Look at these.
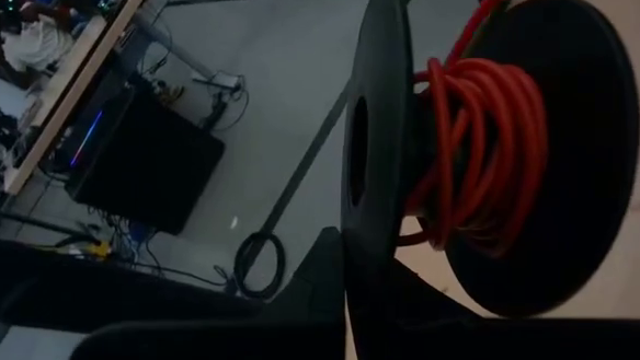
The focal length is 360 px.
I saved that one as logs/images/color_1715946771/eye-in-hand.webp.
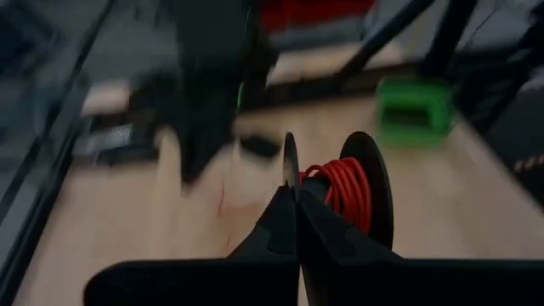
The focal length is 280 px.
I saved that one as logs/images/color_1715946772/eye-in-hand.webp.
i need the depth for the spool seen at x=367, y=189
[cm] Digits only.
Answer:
13
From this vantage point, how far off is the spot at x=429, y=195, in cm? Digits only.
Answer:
41
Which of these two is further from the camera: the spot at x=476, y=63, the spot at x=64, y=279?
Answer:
spot at x=476, y=63
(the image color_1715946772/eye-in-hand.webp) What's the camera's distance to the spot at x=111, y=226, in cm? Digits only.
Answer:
42
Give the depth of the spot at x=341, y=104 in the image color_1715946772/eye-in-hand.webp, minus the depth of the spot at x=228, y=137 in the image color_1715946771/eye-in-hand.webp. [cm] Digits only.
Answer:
-157
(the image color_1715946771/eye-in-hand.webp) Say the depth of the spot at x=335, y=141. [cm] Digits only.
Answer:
158
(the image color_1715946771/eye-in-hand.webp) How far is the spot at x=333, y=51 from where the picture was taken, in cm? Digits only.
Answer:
186
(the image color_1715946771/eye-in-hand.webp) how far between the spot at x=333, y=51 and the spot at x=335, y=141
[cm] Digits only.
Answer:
57
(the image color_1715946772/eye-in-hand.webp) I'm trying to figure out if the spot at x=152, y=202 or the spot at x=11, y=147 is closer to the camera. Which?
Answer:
spot at x=152, y=202
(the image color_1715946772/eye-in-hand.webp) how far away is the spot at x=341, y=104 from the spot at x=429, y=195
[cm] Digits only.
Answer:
24
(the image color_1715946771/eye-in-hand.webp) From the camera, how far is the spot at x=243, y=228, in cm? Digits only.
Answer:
170
